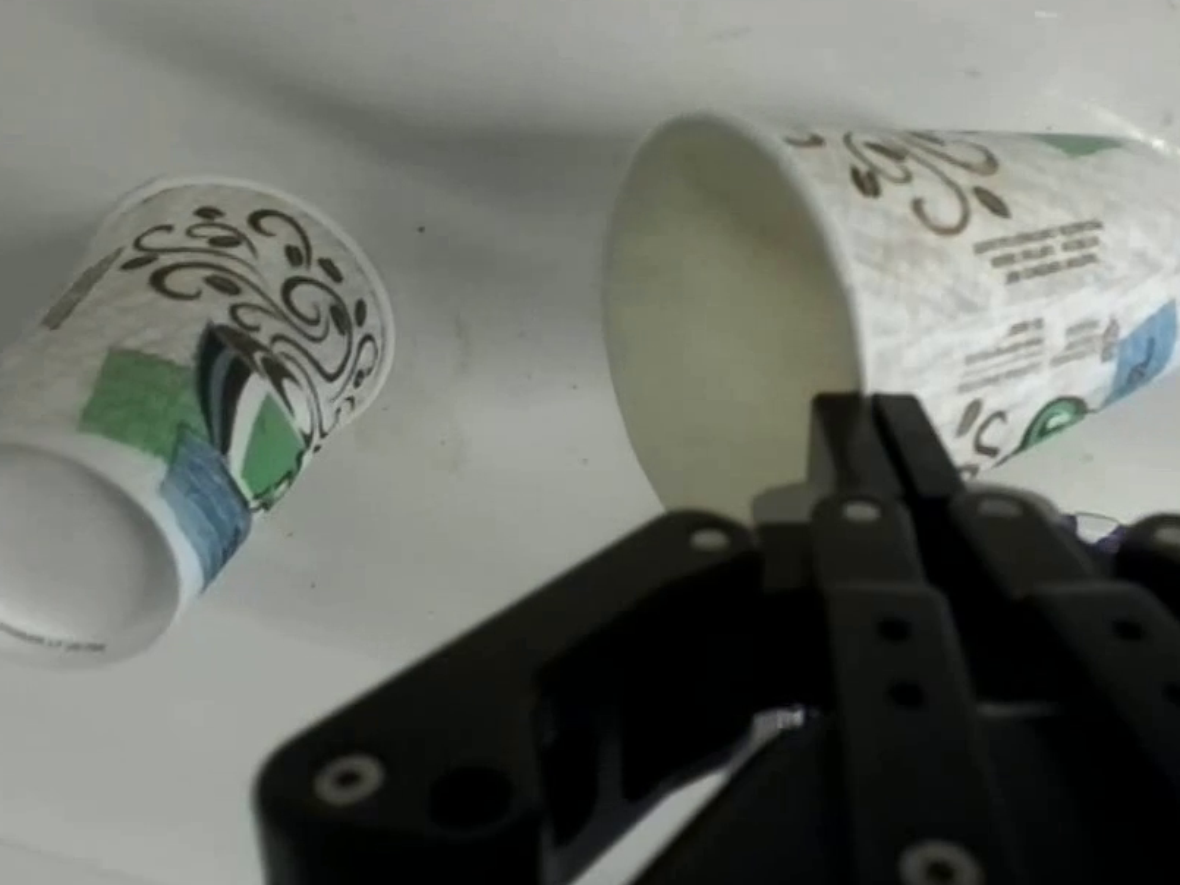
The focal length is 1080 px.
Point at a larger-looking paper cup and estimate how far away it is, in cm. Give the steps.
Position in the image: (82, 491)
Edge pixels: (30, 333), (256, 517)
Size in pixels = √((256 - 30)² + (517 - 333)²) = 291 px
True size ≈ 6.2 cm
Depth = focal length · true size / size in pixels = 1080 · 6.2 / 291 = 23.0 cm
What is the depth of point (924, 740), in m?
0.082
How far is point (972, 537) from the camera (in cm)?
12.3
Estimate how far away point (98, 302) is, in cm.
24.3
